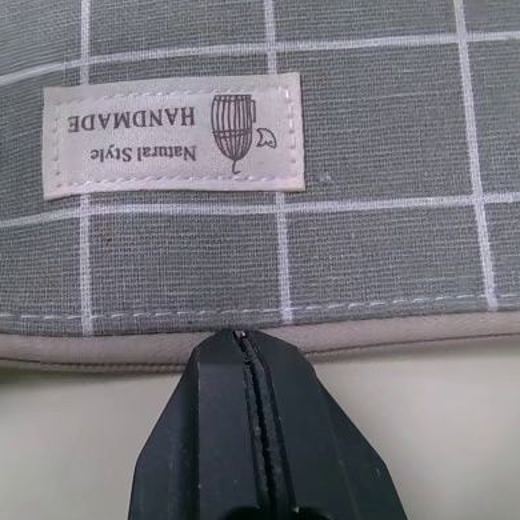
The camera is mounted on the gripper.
Side to side, the width of the white label is about 0.022 m.
The actual length of the white label is close to 0.052 m.
